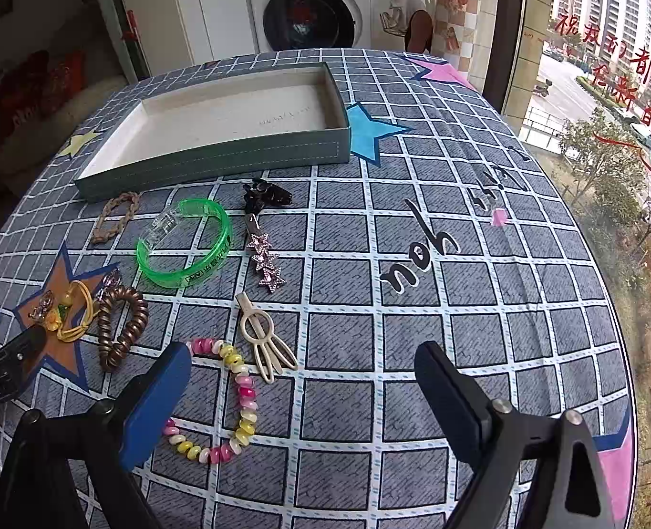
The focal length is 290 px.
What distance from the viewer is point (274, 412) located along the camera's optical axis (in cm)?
14.0

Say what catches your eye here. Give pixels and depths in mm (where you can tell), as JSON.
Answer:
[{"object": "empty green tray", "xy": [224, 149], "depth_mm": 224}, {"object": "checked tablecloth", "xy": [405, 320], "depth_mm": 166}, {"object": "pink-and-yellow bead bracelet", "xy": [218, 402]}]

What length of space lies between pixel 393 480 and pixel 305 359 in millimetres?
84

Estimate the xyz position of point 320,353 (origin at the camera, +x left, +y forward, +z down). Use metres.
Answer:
(0.002, 0.158, 0.049)

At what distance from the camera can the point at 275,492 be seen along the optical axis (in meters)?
0.115

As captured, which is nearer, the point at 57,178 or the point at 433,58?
the point at 57,178

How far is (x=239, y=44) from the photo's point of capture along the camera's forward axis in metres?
1.185

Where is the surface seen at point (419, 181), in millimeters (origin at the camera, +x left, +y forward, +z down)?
(-81, 235, -70)

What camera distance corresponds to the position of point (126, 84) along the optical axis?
1.005m

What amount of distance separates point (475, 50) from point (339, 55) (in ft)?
3.058

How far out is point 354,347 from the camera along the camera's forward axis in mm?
159

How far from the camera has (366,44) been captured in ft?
3.890

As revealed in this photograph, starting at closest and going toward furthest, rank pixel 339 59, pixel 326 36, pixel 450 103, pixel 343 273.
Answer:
pixel 343 273 < pixel 450 103 < pixel 339 59 < pixel 326 36

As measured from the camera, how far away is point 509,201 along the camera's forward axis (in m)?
0.222

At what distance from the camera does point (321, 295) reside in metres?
0.177

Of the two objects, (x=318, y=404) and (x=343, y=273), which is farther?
(x=343, y=273)

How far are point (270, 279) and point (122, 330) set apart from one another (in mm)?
112

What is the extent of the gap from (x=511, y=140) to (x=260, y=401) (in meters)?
0.376
